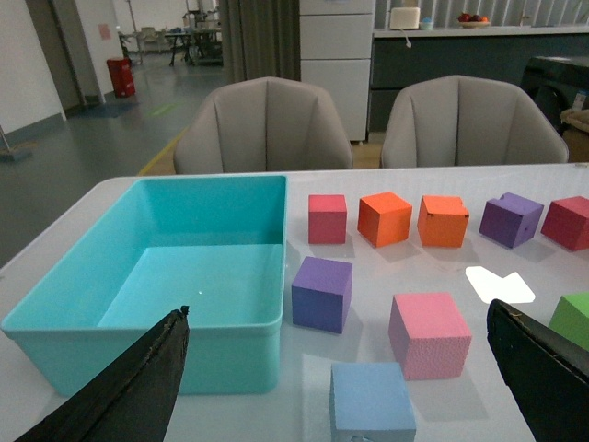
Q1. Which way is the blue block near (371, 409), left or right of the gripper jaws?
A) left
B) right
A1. B)

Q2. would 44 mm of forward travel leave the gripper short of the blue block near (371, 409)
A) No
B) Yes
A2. B)

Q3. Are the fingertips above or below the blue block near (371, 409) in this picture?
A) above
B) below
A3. A)

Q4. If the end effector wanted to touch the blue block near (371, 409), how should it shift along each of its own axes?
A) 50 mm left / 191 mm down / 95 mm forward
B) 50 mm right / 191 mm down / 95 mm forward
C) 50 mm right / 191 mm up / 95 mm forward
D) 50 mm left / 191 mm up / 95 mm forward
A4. B)

